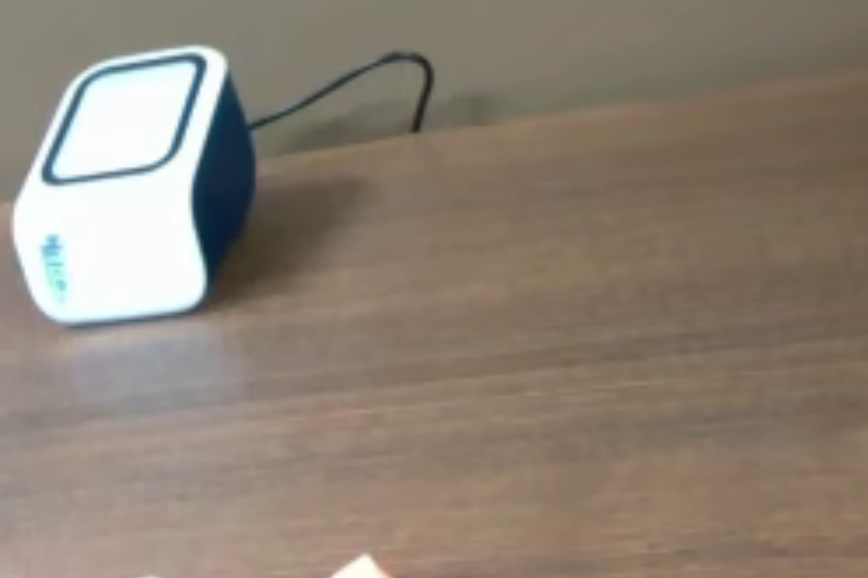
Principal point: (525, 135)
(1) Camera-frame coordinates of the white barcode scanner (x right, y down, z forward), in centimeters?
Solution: (-17.3, 2.7, 50.3)
